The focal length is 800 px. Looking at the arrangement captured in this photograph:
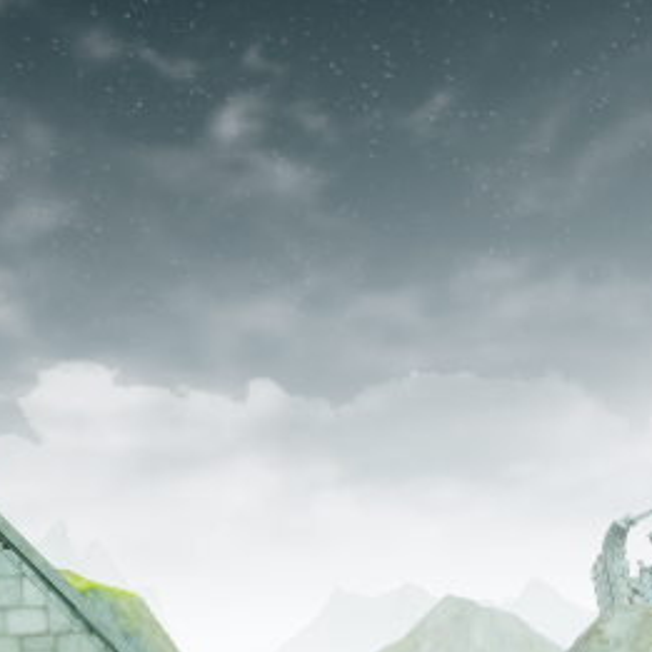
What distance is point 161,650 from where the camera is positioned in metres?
14.7

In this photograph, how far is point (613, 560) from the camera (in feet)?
202

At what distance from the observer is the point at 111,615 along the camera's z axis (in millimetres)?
14181

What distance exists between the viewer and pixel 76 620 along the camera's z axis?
10.4 meters

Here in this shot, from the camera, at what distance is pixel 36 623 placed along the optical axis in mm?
10143
